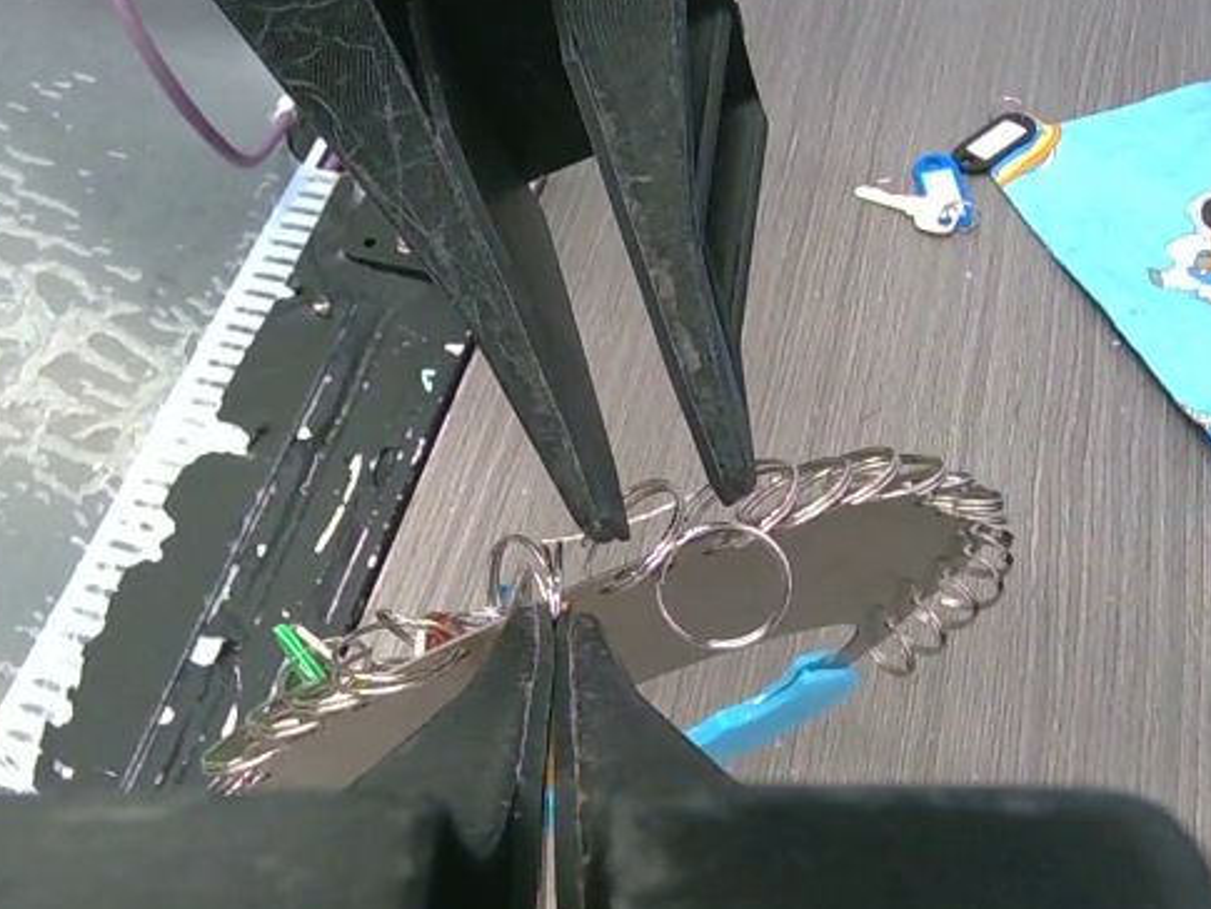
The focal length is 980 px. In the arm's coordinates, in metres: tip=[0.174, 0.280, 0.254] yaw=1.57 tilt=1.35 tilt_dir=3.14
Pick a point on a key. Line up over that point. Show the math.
Key: at (935, 216)
Where the gripper would land: (570, 863)
Error right in the image ≈ 0.182 m
Error up in the image ≈ 0.302 m
Image right, in the arm's axes = (cos(yaw), sin(yaw)) = (cos(1.57), sin(1.57)) = (0.001, 1.000)
Image up, in the arm's axes = (-sin(yaw), cos(yaw)) = (-1.000, 0.001)
Move = error right × image right + error up × image up = 0.182 × (0.001, 1.000) + 0.302 × (-1.000, 0.001) = (-0.302, 0.182) m
Goal = tip + move = (0.174, 0.280) + (-0.302, 0.182) = (-0.128, 0.462) m
Length of the move = √((-0.302)² + 0.182²) = 0.353 m
Lined up to begin with (within 0.02 m)? 0.353 ≥ 0.02, so no
